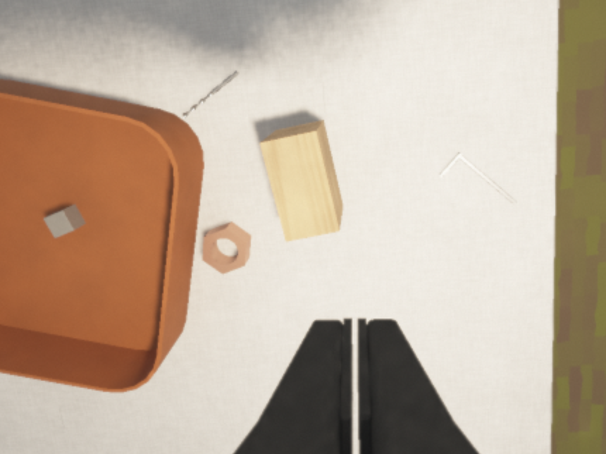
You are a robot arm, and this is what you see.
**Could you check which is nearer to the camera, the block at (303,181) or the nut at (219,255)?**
block

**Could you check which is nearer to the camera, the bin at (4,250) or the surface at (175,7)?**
surface at (175,7)

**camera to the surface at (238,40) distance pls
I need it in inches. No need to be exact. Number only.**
16

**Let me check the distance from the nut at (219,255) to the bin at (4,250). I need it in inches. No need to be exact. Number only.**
8

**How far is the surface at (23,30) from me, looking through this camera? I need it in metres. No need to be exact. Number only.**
0.43

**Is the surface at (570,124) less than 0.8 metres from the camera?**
Nope.

